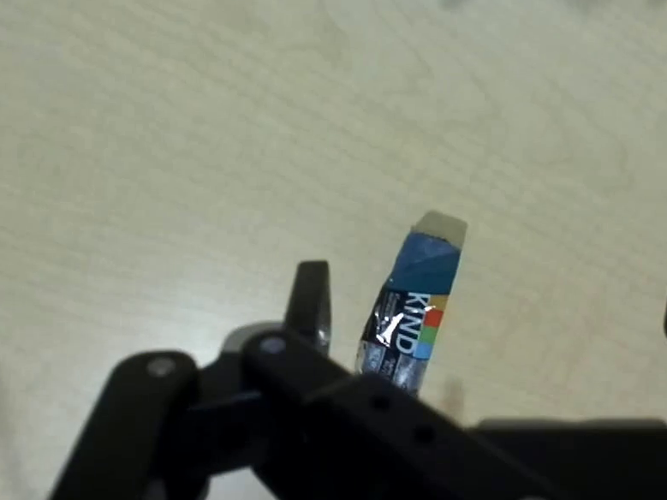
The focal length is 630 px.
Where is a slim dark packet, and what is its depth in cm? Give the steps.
Location: (417, 305)
Endpoints: (383, 286), (444, 309)
Span in pixels = √((444 − 383)² + (309 − 286)²) = 65 px
Real span ≈ 3.4 cm
Distance = focal length × real span / span in pixels = 630 × 3.4 / 65 = 33.0 cm
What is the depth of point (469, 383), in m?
0.36
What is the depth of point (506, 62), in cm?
31.9
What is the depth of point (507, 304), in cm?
34.7
